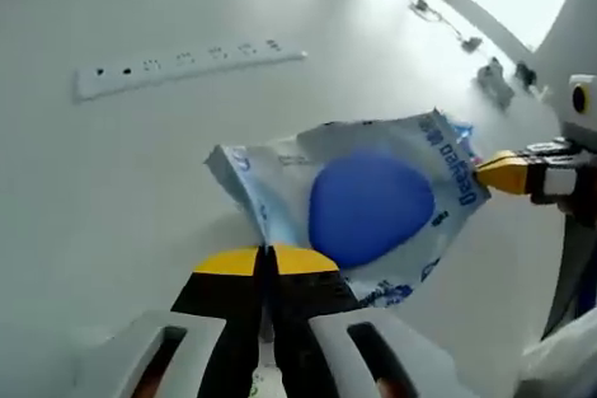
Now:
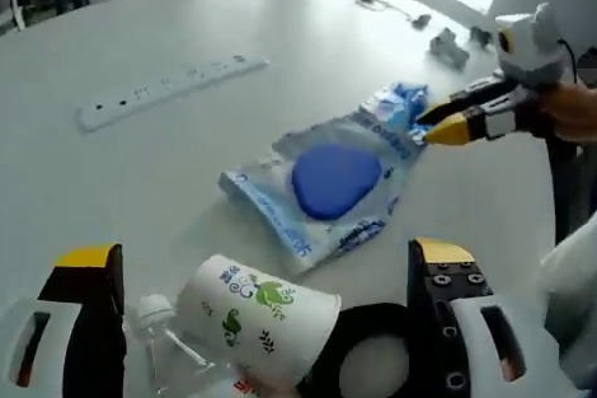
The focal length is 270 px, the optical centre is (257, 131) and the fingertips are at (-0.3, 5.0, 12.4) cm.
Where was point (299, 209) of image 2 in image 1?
[306, 239]
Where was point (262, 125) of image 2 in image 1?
[283, 121]
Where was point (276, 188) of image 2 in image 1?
[285, 199]
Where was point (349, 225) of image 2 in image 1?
[368, 284]
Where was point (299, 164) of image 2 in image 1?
[327, 172]
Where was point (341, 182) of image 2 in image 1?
[374, 214]
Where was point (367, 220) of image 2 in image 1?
[391, 282]
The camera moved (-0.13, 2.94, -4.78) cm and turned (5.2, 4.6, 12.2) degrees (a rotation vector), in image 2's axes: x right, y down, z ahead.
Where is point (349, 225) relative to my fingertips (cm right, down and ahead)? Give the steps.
Same point in image 1: (368, 284)
Lens distortion: too large to triangulate
Estimated depth ≈ 21.6 cm
Right of the camera ≈ 8.1 cm
Down from the camera ≈ 8.2 cm
Offset = (right, down, depth) - fingertips = (8.1, 8.2, 21.6) - (-0.3, 5.0, 12.4) = (8.4, 3.2, 9.2) cm
Between the fingers? no
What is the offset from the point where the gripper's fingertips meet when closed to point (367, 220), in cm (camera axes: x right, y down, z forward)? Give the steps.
Same point in image 1: (391, 282)
Lens distortion: too large to triangulate
Estimated depth ≈ 22.4 cm
Right of the camera ≈ 10.1 cm
Down from the camera ≈ 8.1 cm
Offset = (right, down, depth) - fingertips = (10.1, 8.1, 22.4) - (-0.3, 5.0, 12.4) = (10.4, 3.1, 10.0) cm
Between the fingers? no
